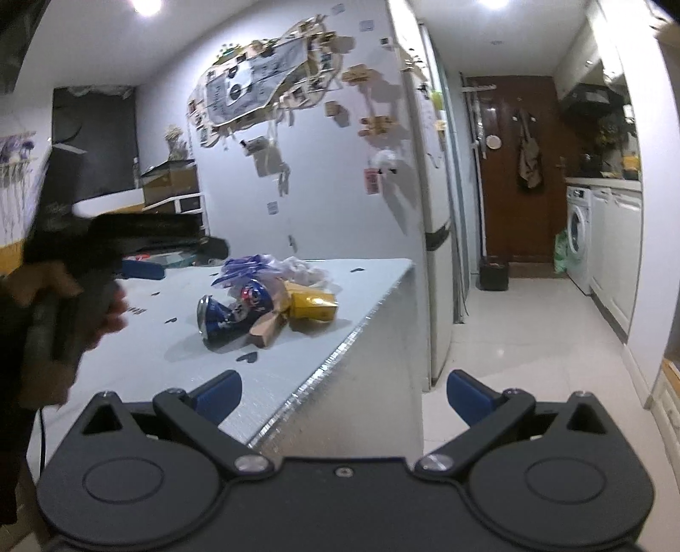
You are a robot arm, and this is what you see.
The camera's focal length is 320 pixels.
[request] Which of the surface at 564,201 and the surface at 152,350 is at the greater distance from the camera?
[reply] surface at 564,201
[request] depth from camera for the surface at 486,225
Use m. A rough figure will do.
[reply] 2.9
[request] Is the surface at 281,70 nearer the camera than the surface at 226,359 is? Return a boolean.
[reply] False
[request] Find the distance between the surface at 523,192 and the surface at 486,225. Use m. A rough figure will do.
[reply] 0.5
